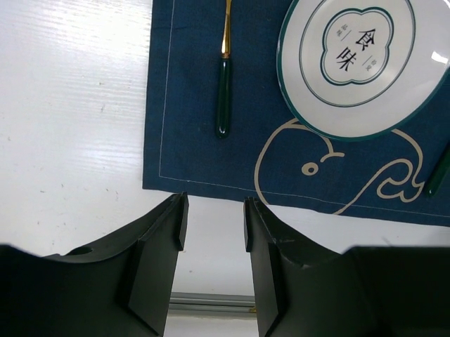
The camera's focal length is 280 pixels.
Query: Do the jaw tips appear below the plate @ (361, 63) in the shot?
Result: yes
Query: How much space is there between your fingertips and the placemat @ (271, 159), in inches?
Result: 7 in
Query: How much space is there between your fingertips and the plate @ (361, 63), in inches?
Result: 9 in
